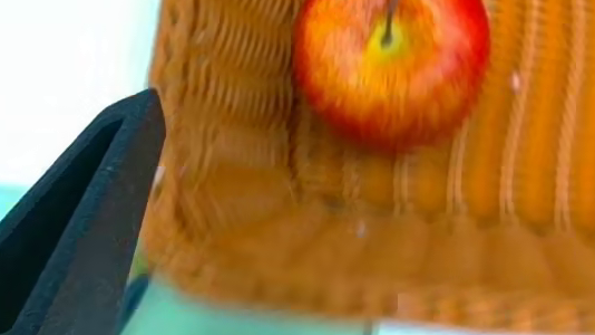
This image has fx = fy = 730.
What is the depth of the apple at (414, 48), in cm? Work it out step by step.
True size ≈ 7.2 cm
Endpoints: (294, 48), (489, 48)
Size in pixels = 489 - 294 = 195 px
Depth = focal length * true size / size in pixels = 730 * 7.2 / 195 = 27.0 cm
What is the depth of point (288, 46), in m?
0.334
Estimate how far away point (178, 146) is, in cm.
26.0
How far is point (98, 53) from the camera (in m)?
0.361
